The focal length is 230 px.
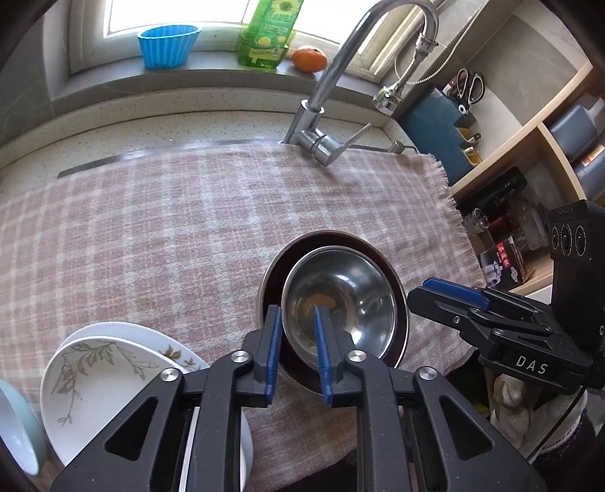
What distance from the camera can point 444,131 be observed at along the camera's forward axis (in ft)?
1.453

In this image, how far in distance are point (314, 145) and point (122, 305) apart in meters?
0.315

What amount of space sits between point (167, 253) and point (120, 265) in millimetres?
54

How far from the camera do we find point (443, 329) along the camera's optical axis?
12.56 inches

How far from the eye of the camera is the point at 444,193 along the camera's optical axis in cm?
44.5

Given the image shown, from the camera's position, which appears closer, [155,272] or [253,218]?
[155,272]

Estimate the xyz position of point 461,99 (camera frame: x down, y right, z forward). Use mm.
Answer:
(-374, 401, 372)

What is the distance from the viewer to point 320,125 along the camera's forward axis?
452 mm

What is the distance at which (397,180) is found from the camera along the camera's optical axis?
416 mm

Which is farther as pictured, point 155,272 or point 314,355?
point 155,272

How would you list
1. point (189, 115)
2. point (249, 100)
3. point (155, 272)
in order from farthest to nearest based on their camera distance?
point (249, 100) → point (189, 115) → point (155, 272)

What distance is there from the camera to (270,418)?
18.1cm

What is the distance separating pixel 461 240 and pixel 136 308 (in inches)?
22.92

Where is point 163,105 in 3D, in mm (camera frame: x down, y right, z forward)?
(-255, -235, 295)

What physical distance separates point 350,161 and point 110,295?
0.403m

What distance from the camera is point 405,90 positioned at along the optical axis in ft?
1.528

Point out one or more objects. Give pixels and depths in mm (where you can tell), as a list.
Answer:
- orange [309,58]: 348 mm
- pale blue dish [14,432]

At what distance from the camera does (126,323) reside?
0.479ft
